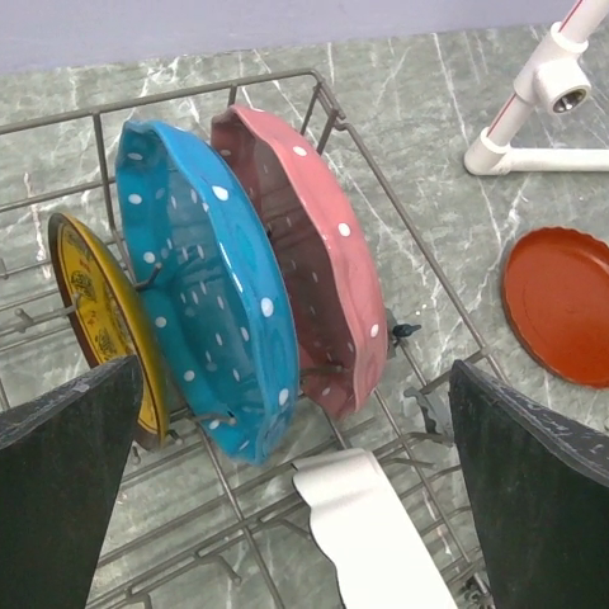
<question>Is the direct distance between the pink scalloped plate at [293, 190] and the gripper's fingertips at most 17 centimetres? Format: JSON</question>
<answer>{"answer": true}</answer>
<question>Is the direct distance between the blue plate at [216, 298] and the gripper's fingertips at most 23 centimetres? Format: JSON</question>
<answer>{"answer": true}</answer>
